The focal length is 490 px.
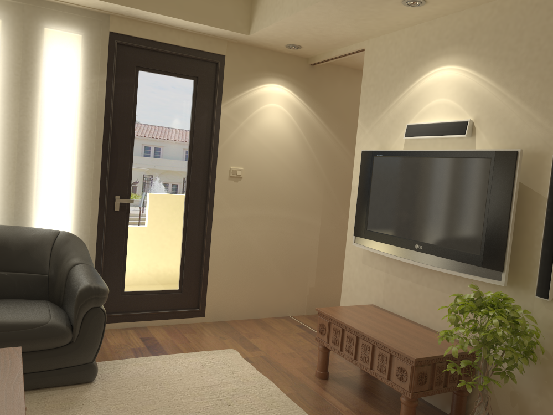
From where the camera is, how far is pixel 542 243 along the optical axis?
2.62m

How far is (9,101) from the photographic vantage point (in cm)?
365

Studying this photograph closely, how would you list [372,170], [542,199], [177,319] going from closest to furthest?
[542,199] → [372,170] → [177,319]

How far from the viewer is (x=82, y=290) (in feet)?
10.1

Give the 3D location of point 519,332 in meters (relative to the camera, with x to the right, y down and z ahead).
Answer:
(1.22, 0.63, 2.47)

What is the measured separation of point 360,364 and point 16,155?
9.59ft

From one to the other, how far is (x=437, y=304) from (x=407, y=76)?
1.65 m

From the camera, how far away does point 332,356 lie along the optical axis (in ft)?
13.2

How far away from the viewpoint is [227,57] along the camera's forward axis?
4.45 m

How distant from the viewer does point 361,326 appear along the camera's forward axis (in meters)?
3.23

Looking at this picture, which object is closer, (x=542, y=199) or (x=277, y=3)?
(x=542, y=199)

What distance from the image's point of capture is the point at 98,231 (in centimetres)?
407

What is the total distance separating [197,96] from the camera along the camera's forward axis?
4.38m

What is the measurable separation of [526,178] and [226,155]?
102 inches

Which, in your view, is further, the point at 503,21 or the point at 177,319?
the point at 177,319

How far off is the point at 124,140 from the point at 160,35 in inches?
36.6

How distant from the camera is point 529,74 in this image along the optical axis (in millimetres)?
2769

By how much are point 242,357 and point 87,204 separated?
1.75m

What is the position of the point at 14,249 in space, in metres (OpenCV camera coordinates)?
(-1.82, 0.29, 3.41)

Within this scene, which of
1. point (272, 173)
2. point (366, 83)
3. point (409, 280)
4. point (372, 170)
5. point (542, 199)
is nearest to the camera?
point (542, 199)

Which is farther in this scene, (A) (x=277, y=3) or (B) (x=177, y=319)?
(B) (x=177, y=319)

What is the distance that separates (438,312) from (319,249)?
6.54ft

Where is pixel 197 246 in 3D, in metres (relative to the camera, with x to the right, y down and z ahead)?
(-0.73, 0.36, 4.52)
